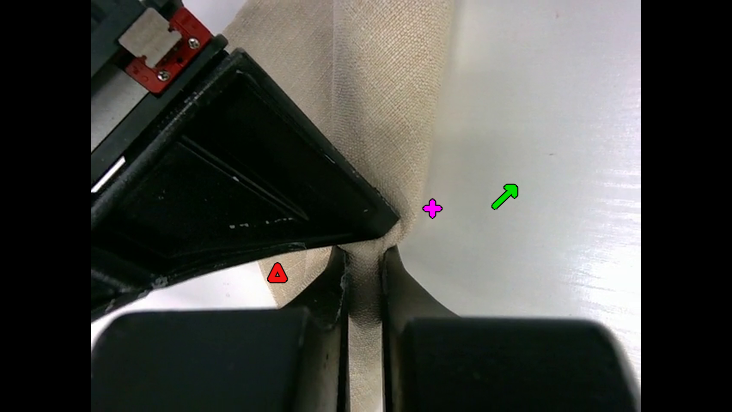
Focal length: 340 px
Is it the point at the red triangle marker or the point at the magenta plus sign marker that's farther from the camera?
point at the red triangle marker
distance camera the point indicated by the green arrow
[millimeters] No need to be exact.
127
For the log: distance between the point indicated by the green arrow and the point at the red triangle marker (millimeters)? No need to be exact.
128
